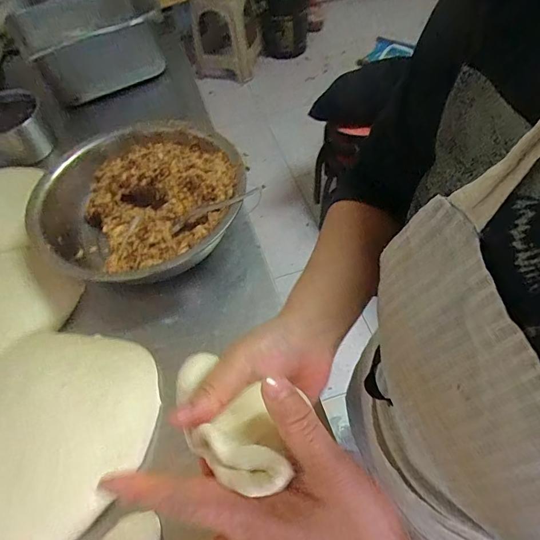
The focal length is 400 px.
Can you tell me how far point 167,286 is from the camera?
68.6 centimetres

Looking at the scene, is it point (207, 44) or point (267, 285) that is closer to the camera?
point (267, 285)

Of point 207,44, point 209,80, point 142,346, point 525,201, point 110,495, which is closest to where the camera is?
point 525,201

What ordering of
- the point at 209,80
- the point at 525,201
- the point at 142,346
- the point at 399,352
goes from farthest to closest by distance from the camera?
1. the point at 209,80
2. the point at 142,346
3. the point at 399,352
4. the point at 525,201

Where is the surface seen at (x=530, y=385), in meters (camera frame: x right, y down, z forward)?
(0.129, 0.057, 0.197)

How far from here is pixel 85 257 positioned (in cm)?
71.2

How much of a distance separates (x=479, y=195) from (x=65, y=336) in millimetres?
584

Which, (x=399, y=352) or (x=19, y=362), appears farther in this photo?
(x=19, y=362)

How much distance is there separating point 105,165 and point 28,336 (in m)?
0.364

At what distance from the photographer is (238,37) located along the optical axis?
6.616 feet

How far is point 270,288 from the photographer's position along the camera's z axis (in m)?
0.661

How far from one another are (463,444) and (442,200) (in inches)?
5.73

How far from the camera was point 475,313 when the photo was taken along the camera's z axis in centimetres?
22.6

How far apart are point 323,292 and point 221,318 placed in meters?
0.340

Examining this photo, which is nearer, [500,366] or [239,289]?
[500,366]

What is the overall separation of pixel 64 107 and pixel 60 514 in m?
1.043

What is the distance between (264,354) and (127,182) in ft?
1.903

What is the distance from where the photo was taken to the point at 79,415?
1.699ft

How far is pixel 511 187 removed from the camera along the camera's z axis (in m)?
0.206

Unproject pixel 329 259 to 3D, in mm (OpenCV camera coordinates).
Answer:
(53, -9, 357)

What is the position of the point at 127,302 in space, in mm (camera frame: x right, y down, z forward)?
(-237, 55, 666)

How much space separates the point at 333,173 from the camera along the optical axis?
5.349 ft

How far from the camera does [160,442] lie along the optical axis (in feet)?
1.756
